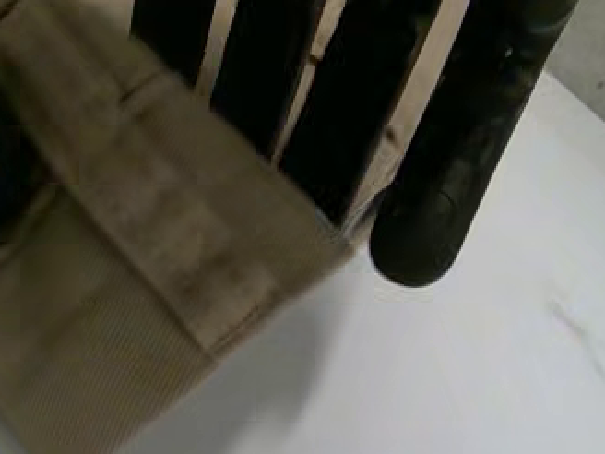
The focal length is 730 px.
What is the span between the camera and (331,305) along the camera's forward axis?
0.610 ft

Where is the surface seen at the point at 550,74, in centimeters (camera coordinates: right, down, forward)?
(19.4, -12.0, 62.0)

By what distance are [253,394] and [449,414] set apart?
2.47 inches

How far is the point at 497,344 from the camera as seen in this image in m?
0.229

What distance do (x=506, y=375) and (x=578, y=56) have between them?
1.493 ft

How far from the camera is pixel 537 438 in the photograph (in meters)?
0.207

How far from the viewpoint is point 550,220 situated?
0.342 m

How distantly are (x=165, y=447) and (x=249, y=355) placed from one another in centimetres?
3.4

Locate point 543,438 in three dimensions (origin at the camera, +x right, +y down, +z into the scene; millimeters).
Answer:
(65, 59, 209)

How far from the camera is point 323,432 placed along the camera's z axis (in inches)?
6.02

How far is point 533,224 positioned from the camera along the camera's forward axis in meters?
0.325

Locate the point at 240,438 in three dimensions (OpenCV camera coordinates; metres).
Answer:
(-0.012, 0.040, 0.137)

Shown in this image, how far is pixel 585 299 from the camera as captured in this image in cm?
30.1

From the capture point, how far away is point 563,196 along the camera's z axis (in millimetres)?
383

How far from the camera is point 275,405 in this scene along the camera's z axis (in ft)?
0.489
